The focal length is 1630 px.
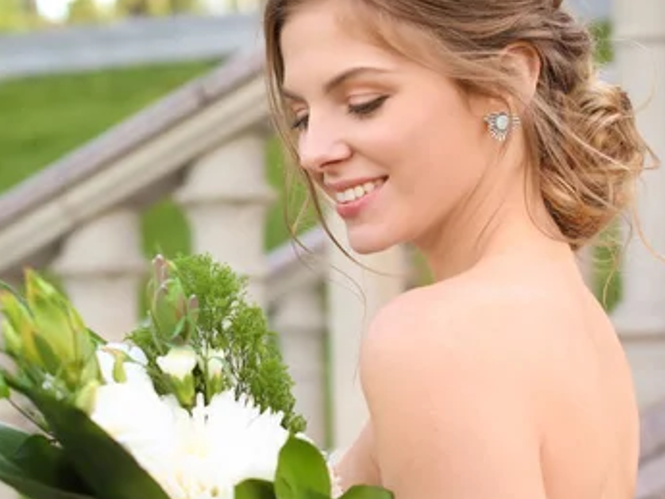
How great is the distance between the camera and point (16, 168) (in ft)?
34.5

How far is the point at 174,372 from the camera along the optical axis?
158 centimetres

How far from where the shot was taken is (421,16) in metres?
1.73

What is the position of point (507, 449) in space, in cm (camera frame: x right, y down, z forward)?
(17, 19, 156)

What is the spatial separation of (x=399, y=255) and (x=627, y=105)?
3.41 ft

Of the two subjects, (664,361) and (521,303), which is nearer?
(521,303)

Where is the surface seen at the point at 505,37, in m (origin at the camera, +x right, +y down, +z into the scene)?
(0.19, -0.23, 1.79)

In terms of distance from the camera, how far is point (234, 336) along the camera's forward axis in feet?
5.52

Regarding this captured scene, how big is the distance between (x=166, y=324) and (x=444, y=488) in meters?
0.33

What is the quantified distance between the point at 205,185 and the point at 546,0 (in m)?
1.41

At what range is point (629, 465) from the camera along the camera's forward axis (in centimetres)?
191

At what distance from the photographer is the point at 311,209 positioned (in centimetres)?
233

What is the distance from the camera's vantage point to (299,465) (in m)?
1.52

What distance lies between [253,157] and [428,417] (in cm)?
167

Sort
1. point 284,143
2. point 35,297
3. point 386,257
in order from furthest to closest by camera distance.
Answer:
point 386,257
point 284,143
point 35,297

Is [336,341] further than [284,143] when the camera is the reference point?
Yes

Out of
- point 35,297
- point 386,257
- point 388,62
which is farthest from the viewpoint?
point 386,257

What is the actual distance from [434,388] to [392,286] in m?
1.46

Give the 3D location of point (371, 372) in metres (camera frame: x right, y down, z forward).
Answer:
(0.04, 0.12, 1.60)

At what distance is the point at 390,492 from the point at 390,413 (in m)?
0.08

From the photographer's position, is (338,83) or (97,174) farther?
(97,174)

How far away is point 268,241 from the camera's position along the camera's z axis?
28.7 ft

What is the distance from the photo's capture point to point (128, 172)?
316cm
